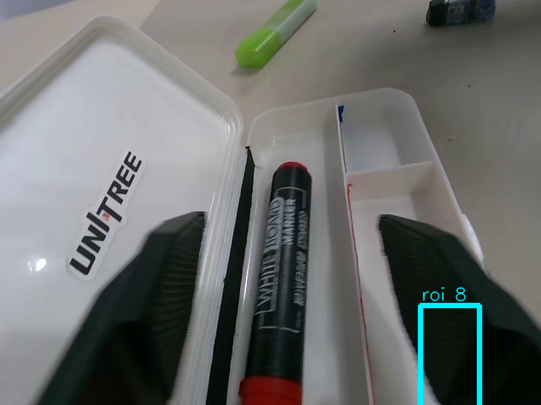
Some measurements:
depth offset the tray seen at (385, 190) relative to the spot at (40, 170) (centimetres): 4.2
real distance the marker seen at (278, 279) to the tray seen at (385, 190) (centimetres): 6.3
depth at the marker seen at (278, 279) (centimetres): 11.9
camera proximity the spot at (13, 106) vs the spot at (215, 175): spot at (13, 106)
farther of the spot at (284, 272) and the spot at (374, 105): spot at (374, 105)
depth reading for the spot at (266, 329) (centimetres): 10.9
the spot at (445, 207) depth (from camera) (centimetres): 12.7
